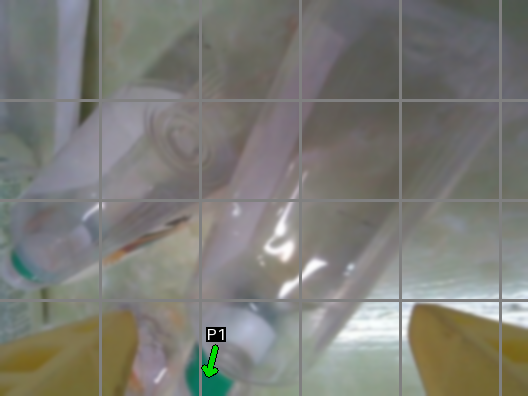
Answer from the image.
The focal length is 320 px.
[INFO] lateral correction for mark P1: 0.028 meters to the left
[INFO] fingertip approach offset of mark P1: 0.029 meters
